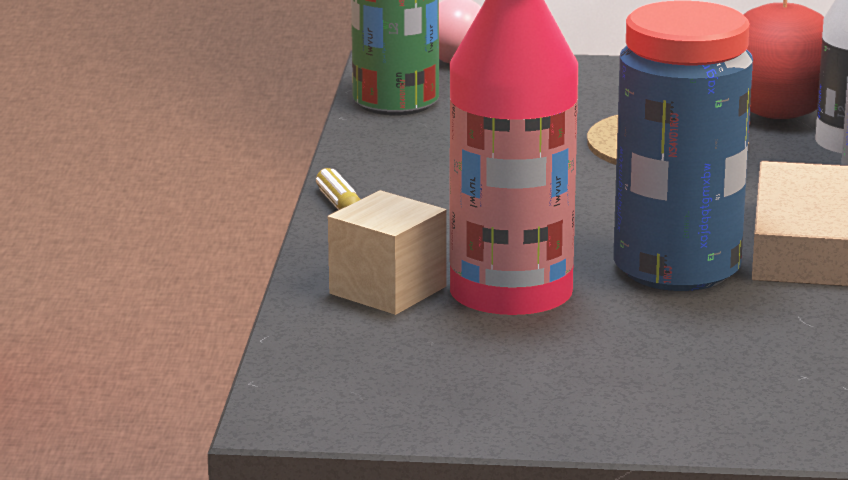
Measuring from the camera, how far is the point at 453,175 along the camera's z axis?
3.733ft

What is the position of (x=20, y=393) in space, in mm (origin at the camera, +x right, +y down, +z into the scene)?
(-489, 186, 2807)

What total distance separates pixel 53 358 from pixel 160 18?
1375 millimetres

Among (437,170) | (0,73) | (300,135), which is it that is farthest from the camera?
(0,73)

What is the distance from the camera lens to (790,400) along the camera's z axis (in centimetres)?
106.0

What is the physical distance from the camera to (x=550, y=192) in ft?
3.689

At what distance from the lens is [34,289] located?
3085 mm

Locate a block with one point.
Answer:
(387,251)

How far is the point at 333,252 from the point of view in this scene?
1.158 metres

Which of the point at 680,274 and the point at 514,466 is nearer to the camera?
the point at 514,466

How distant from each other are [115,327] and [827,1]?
4.608 ft

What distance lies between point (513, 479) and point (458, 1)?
20.88 inches

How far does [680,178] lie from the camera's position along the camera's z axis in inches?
44.86

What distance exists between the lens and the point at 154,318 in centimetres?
300.1

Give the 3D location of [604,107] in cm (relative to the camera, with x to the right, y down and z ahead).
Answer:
(11.1, -8.1, 141.7)

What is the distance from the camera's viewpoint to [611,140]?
135.4cm

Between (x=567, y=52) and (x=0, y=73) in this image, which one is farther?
(x=0, y=73)

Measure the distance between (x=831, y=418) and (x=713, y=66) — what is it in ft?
0.615
